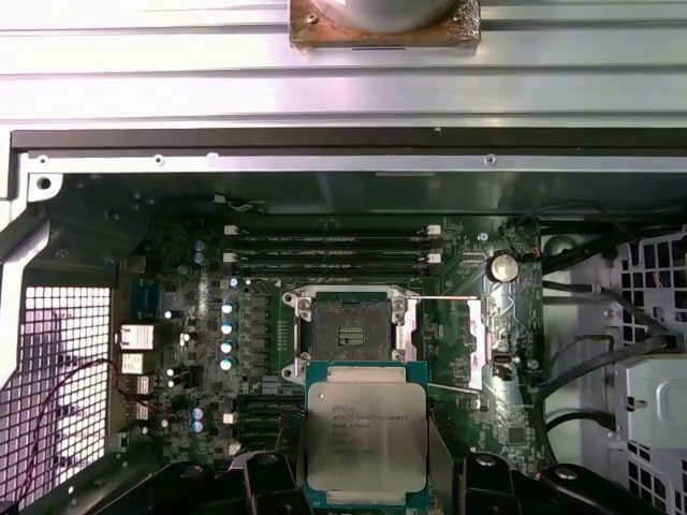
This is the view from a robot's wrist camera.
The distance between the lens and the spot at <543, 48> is 0.342 metres.
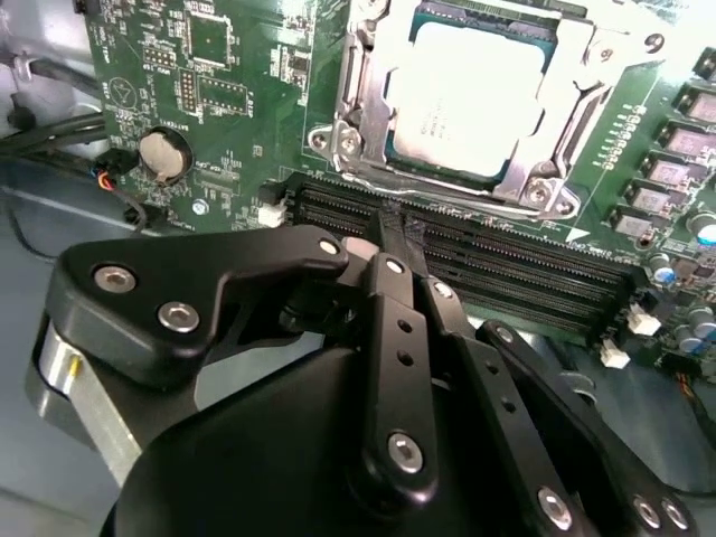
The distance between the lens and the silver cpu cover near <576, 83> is 0.132 metres.
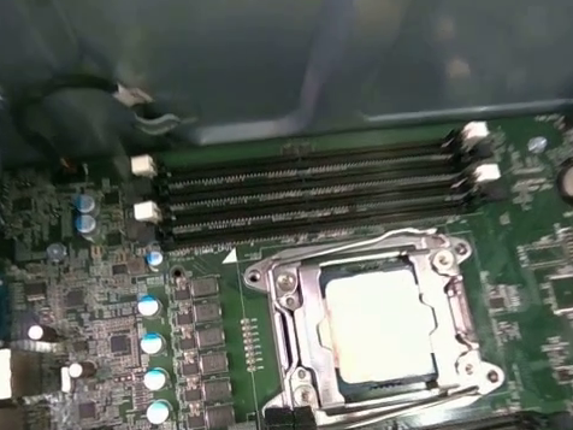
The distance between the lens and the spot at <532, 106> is 0.241 metres.
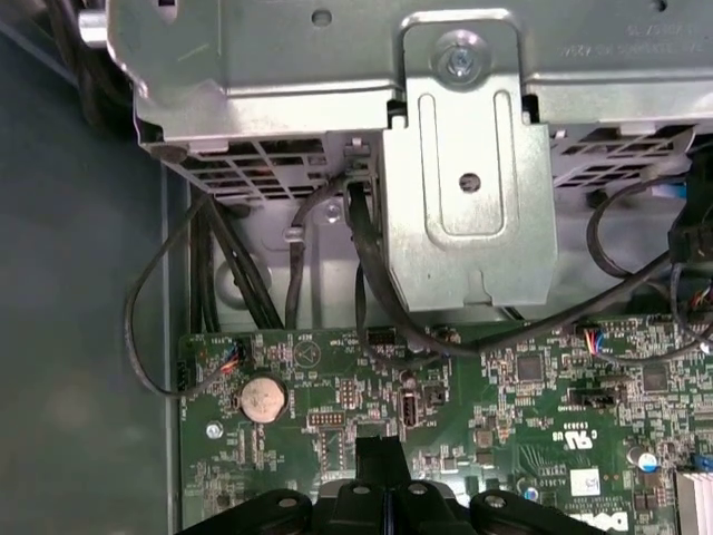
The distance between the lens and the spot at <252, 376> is 0.200 metres.
